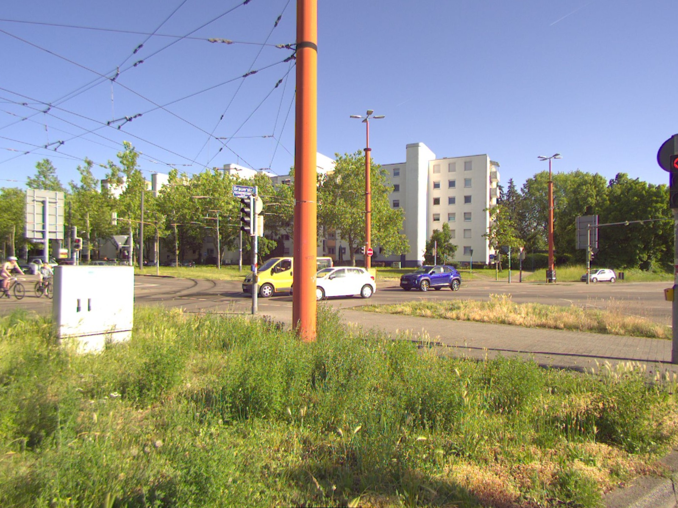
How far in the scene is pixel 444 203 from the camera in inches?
2874

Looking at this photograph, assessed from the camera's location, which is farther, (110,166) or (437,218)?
(437,218)

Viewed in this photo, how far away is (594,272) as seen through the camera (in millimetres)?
48193

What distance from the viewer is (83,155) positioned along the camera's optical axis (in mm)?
49799

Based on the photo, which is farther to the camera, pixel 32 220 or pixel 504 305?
pixel 32 220

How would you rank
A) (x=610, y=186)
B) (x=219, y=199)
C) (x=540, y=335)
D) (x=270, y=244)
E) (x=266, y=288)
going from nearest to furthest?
1. (x=540, y=335)
2. (x=266, y=288)
3. (x=219, y=199)
4. (x=610, y=186)
5. (x=270, y=244)

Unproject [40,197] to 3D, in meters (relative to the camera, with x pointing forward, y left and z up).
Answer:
(28.95, 21.07, 3.87)

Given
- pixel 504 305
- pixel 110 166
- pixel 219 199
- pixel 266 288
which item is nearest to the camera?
pixel 504 305

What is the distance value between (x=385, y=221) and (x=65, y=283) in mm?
50504

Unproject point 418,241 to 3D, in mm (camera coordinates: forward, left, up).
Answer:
(70978, -13446, 2016)

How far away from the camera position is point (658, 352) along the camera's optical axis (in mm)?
7288

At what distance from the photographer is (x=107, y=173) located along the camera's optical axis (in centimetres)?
4299

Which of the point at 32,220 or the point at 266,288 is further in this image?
the point at 32,220

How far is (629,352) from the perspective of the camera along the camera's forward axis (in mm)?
7170

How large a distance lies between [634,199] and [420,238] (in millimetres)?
29936

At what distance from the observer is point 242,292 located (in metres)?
21.4

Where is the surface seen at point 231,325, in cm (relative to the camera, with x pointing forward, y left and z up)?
(752, 196, -125)

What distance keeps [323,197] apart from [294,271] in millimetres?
47211

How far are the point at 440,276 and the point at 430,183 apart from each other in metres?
51.2

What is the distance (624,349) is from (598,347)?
381mm

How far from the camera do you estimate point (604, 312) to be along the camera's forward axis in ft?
33.7

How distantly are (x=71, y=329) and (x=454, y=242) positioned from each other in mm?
57391

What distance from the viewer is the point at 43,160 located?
178ft
